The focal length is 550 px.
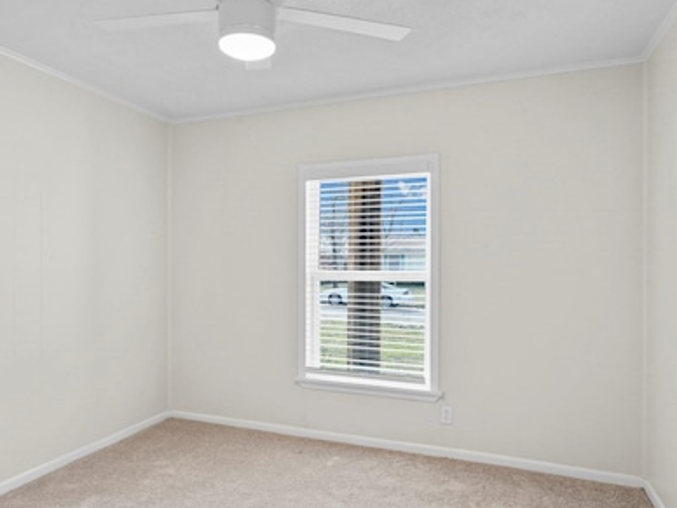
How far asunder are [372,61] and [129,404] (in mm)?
2936

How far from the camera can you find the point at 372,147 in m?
3.84

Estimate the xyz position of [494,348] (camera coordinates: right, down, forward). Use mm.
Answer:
(980, 599, 3547)

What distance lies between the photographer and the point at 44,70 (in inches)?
127

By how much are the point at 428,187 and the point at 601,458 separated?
6.36ft

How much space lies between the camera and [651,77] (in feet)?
10.3

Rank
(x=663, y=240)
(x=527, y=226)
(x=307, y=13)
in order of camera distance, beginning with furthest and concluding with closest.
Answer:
(x=527, y=226)
(x=663, y=240)
(x=307, y=13)

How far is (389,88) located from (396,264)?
1.19m

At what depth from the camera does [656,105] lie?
3.03 meters

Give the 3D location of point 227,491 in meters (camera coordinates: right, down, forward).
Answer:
(-0.63, 1.35, 3.06)

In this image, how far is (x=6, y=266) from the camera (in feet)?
9.80

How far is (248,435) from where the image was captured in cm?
402

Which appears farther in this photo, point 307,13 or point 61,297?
point 61,297

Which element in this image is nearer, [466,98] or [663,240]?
[663,240]

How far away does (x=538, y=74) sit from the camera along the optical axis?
3.46 meters

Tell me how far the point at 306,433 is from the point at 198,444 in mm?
779

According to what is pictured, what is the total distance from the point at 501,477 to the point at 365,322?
4.27ft

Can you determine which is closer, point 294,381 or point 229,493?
point 229,493

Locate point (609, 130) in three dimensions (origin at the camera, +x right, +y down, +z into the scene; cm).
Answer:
(157, -72, 333)

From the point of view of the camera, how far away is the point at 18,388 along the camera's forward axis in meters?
3.06

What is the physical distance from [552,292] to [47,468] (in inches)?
129

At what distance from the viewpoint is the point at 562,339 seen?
342cm

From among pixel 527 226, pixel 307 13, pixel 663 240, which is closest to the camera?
pixel 307 13
